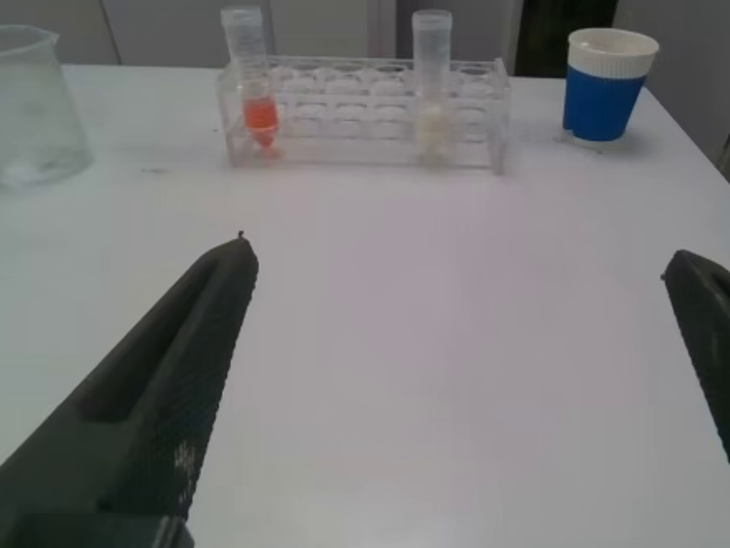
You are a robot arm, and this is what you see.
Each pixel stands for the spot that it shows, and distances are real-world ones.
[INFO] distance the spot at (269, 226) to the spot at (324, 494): 0.220 m
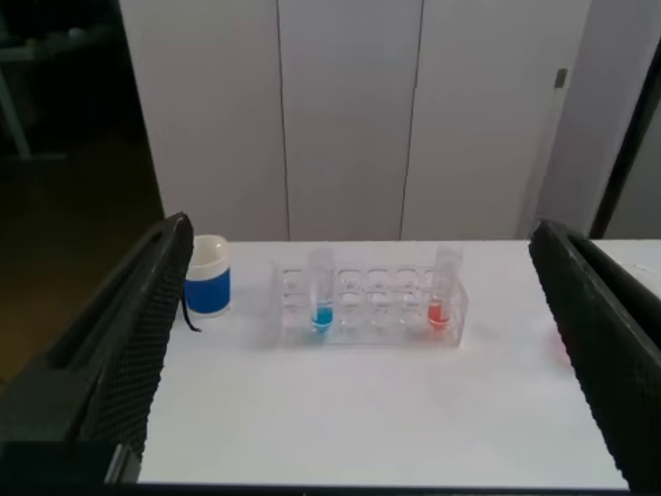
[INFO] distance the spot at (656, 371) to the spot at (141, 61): 1.293 m
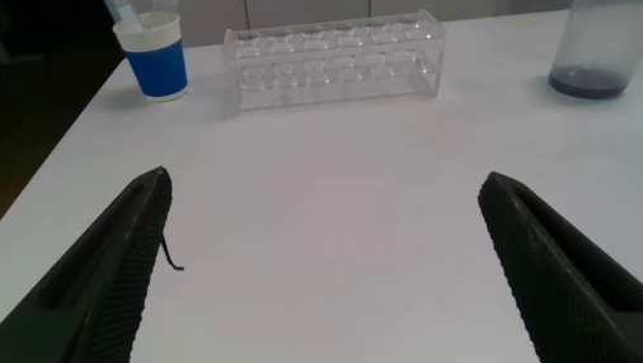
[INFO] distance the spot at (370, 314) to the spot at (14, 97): 2.936 m
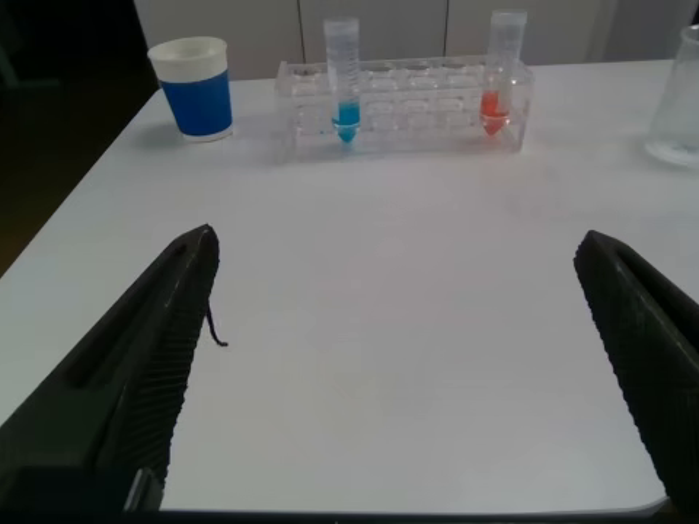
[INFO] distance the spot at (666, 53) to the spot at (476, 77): 1.060 m
